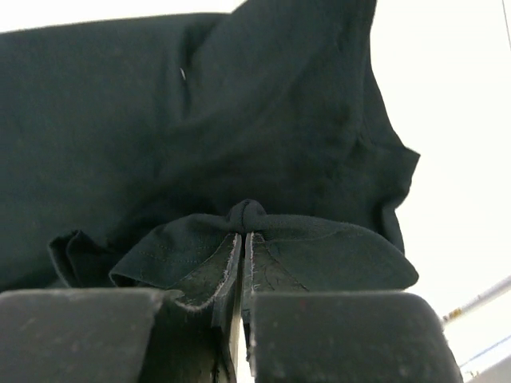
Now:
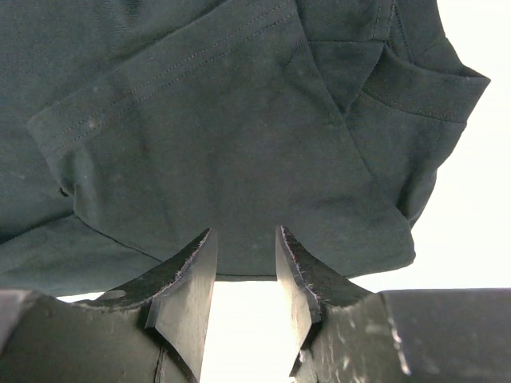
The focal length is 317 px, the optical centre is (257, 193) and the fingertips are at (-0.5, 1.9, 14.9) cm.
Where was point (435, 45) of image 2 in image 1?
[386, 134]
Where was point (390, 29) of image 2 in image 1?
[360, 126]
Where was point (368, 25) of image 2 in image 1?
[347, 123]
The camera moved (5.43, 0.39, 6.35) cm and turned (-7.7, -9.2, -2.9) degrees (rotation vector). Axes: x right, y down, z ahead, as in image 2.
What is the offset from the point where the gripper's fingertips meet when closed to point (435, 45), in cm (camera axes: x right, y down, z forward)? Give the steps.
In image 1: (386, 134)
Lens distortion: small
With the camera's turn undone = (386, 134) rotated by (7.7, 9.2, 2.9) degrees = (461, 90)
Disparity in y = 90 - 45 = 45 px
Pixels from centre = 90 - 193 = -103 px
Depth = (focal length · move down - pixels from centre · move ahead) / disparity = (317 · 0.39 - (-103) · 6.35) / 45 = (123.63 - (-654.05)) / 45 = 777.68 / 45 = 17.3 cm
Right of the camera ≈ 9.9 cm
Down from the camera ≈ -8.3 cm
Offset = (right, down, depth) - fingertips = (9.9, -8.3, 17.3) - (-0.5, 1.9, 14.9) = (10.4, -10.2, 2.4) cm
Between the fingers? no
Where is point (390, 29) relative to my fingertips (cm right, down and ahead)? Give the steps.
In image 1: (360, 126)
Lens distortion: small
With the camera's turn undone = (360, 126) rotated by (7.7, 9.2, 2.9) degrees = (430, 81)
Disparity in y = 81 - 29 = 52 px
Pixels from centre = 81 - 193 = -112 px
Depth = (focal length · move down - pixels from centre · move ahead) / disparity = (317 · 0.39 - (-112) · 6.35) / 52 = (123.63 - (-711.2)) / 52 = 834.83 / 52 = 16.1 cm
Right of the camera ≈ 6.9 cm
Down from the camera ≈ -8.5 cm
Offset = (right, down, depth) - fingertips = (6.9, -8.5, 16.1) - (-0.5, 1.9, 14.9) = (7.4, -10.4, 1.2) cm
Between the fingers? no
